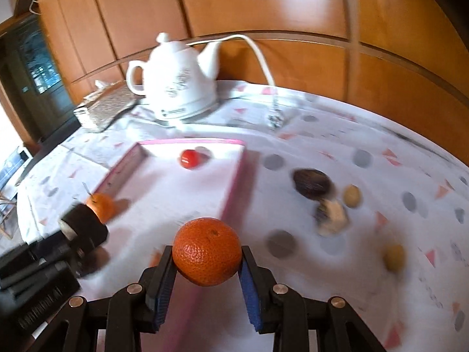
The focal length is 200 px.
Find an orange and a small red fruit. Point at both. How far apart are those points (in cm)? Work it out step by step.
Orange: at (206, 252), depth ≈ 9.8 cm
Small red fruit: at (190, 159), depth ≈ 26.3 cm
Offset across the image ≈ 8.1 cm
Depth offset = 26.3 − 9.8 = 16.5 cm
Distance = √(offset across the image² + depth offset²) = √(8.1² + 16.5²) = 18.4 cm
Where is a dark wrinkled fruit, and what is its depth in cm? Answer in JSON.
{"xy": [312, 183], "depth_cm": 18.9}
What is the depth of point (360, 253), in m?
0.153
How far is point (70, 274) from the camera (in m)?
0.083
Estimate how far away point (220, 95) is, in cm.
42.3
